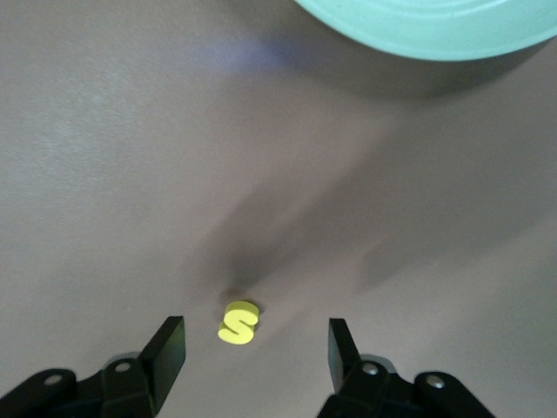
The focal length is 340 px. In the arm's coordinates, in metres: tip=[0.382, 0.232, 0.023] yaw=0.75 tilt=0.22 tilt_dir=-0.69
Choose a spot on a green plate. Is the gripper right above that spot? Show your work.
Green plate: at (435, 30)
Going straight down, the gripper lands at: (259, 294)
Gap right in the image ≈ 0.077 m
Gap up in the image ≈ 0.135 m
Image right, in the arm's axes = (cos(yaw), sin(yaw)) = (cos(0.75), sin(0.75)) = (0.732, 0.682)
Image up, in the arm's axes = (-sin(yaw), cos(yaw)) = (-0.682, 0.732)
Move = gap right · image right + gap up · image up = 0.077 · (0.732, 0.682) + 0.135 · (-0.682, 0.732) = (-0.036, 0.151) m
Target = tip + move = (0.382, 0.232) + (-0.036, 0.151) = (0.346, 0.383) m
Length of the move = √((-0.036)² + 0.151²) = 0.155 m
Lined up (within 0.02 m)? 0.155 ≥ 0.02, so no
